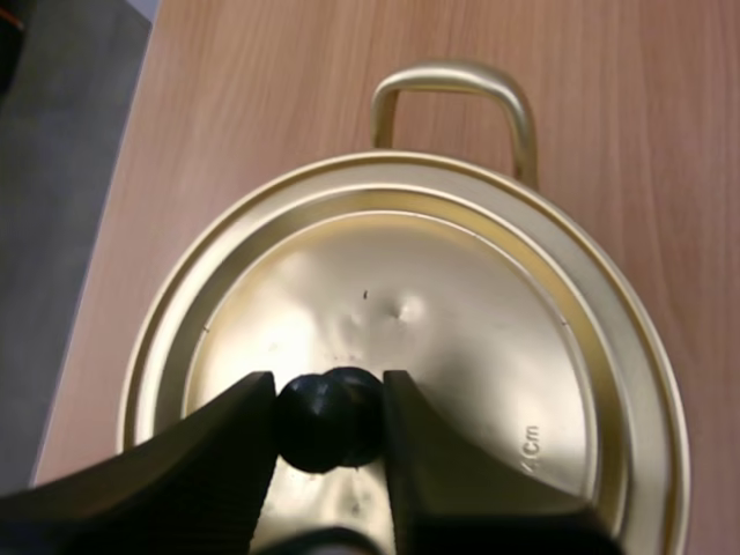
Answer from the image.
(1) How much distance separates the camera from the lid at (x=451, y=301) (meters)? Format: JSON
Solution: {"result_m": 0.131}
